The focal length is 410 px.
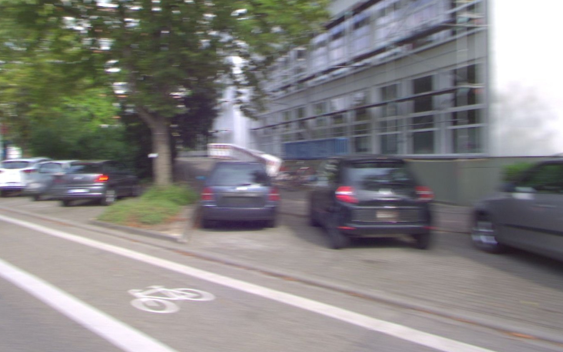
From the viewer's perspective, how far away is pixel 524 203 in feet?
19.7

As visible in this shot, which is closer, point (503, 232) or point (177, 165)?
point (503, 232)

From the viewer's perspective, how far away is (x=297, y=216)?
11.1 metres

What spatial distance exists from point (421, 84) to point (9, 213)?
1448 centimetres

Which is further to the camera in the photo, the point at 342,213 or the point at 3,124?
the point at 3,124

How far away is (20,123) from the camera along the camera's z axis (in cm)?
2039

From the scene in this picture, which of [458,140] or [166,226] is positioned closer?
[166,226]

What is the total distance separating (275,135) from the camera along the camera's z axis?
27005 millimetres

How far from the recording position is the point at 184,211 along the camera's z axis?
1079cm

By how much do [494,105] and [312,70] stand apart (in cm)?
1124

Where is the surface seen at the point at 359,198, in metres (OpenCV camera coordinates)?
(1.22, 0.35, 6.68)

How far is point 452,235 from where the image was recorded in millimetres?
8508

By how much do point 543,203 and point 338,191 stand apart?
2.73 meters

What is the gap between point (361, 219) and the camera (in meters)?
6.58

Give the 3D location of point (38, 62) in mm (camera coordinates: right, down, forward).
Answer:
(-12704, -5670, 20072)

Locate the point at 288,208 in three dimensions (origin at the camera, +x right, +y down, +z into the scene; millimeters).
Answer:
(181, 917, 12413)

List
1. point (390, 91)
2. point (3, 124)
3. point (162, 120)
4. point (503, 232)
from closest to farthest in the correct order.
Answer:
point (503, 232) → point (162, 120) → point (390, 91) → point (3, 124)

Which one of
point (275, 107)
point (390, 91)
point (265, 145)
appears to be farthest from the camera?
point (265, 145)

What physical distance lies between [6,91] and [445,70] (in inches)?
767

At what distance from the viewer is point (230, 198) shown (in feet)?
26.5

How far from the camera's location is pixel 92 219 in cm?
922

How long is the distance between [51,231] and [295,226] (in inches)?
208

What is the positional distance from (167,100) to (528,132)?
36.2 ft
